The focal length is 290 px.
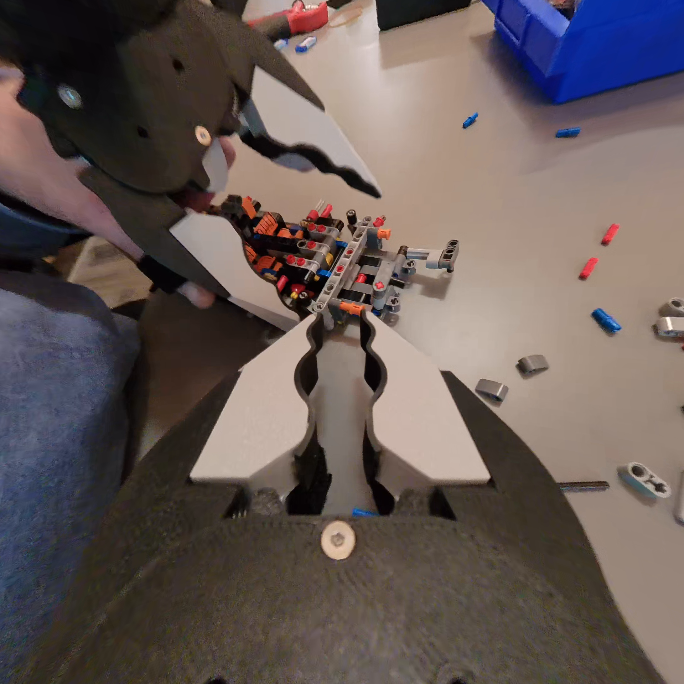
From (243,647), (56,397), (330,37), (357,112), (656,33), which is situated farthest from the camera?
(330,37)

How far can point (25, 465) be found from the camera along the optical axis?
0.409ft

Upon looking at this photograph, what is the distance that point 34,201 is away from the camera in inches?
5.65

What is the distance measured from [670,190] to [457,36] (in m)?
0.335

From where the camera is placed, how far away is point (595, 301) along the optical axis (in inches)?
6.79

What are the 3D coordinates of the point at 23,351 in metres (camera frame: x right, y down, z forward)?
(-0.159, 0.005, 0.143)

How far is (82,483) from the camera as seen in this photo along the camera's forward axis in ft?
0.472

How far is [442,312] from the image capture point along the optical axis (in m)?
0.192

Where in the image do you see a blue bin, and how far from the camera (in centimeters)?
(592,55), 22.6 centimeters

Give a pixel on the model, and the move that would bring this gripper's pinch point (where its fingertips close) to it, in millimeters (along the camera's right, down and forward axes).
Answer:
[333, 259], offset (-7, -45, 53)

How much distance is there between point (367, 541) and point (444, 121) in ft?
1.183

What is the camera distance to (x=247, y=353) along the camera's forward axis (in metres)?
0.212

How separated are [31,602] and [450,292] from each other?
0.843 feet

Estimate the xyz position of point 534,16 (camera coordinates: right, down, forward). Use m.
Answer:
(0.160, -0.271, 0.240)

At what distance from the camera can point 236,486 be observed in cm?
6.1

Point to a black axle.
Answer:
(585, 485)

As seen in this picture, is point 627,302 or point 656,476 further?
point 627,302

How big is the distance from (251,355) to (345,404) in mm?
81

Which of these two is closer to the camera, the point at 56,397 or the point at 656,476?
the point at 656,476

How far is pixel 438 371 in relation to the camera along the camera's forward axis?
9.4 centimetres
